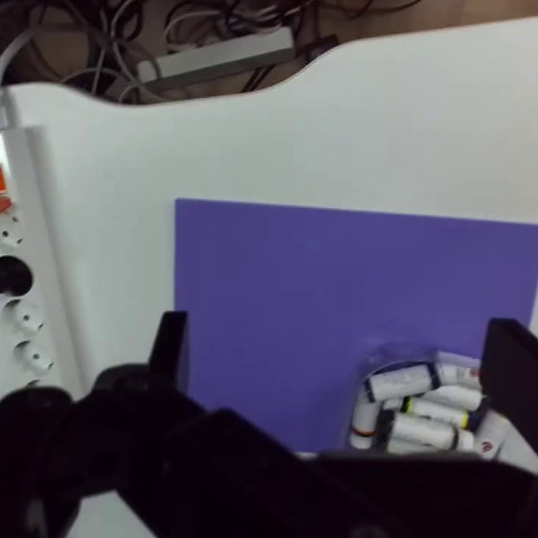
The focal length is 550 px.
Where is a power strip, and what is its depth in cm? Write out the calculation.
Position in the image: (248, 53)
Endpoints: (139, 79), (293, 42)
Apparent size = sqrt((293 - 139)^2 + (79 - 42)^2) = 158 px
Actual size: about 32.1 cm
Depth = focal length * actual size / apparent size = 550 * 32.1 / 158 = 111.7 cm
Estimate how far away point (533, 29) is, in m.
0.422
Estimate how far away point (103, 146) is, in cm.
48.5
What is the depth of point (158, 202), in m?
0.497
